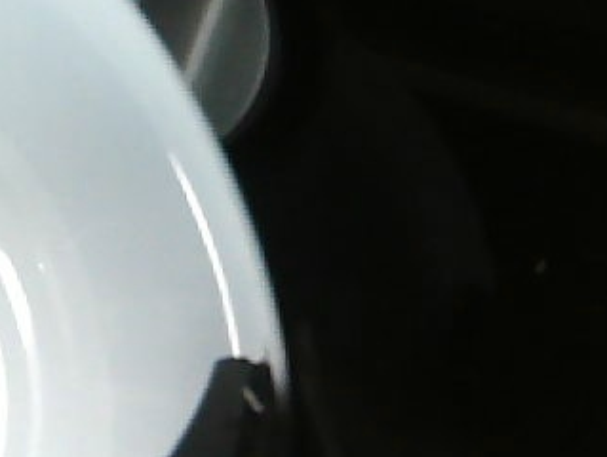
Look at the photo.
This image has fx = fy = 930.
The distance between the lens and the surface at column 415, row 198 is 164 millimeters.
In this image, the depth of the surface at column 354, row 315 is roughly 168 millimeters.
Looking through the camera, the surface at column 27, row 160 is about 128 millimeters away.
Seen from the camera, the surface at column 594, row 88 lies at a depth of 153 millimeters.
